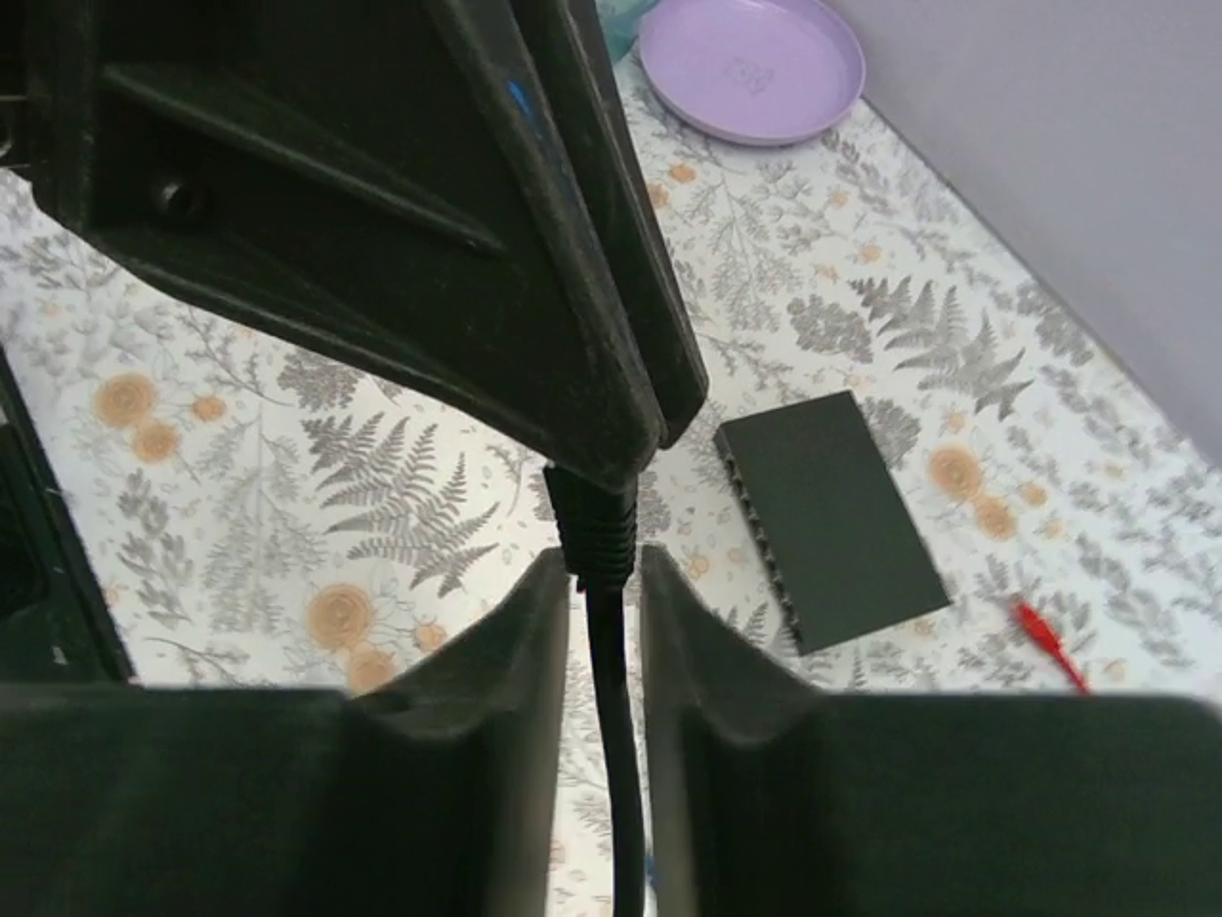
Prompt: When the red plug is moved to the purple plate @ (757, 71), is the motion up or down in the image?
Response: up

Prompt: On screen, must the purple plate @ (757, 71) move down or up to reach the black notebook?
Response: down

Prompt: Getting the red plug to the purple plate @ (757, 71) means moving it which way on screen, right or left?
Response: left

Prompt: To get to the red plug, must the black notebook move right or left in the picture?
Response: right

